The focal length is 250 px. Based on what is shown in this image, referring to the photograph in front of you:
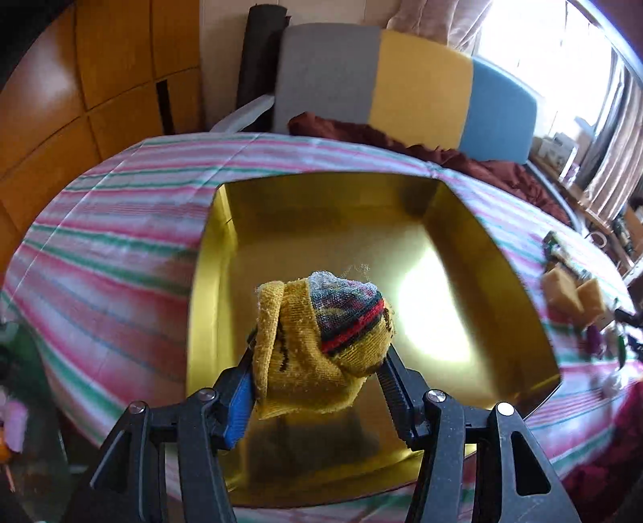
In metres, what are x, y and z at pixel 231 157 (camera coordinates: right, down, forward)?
(-0.157, -0.217, 0.376)

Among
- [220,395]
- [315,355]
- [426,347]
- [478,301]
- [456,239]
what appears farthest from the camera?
[456,239]

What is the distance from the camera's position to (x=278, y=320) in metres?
0.104

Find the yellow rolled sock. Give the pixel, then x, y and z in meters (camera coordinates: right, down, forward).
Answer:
(322, 346), at (0.001, 0.027, 0.098)

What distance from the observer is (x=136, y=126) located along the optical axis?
24.16 inches

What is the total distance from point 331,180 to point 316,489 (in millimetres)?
292

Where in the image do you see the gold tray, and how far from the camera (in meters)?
(499, 259), 0.197 meters

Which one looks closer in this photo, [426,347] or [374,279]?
[426,347]

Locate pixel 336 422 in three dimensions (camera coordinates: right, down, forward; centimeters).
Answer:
(1.1, 10.1, 15.6)

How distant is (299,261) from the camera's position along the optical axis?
240 millimetres

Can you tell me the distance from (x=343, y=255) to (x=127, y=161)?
1.856 ft

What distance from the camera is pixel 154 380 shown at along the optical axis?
0.158 m

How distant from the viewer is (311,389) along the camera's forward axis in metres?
0.098

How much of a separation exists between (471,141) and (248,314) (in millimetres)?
1046

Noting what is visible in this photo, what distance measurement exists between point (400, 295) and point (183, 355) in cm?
20.3

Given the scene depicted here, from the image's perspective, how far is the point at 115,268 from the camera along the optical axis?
0.733 feet

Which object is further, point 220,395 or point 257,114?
point 257,114

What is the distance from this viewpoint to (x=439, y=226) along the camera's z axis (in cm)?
28.5

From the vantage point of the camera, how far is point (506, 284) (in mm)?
190
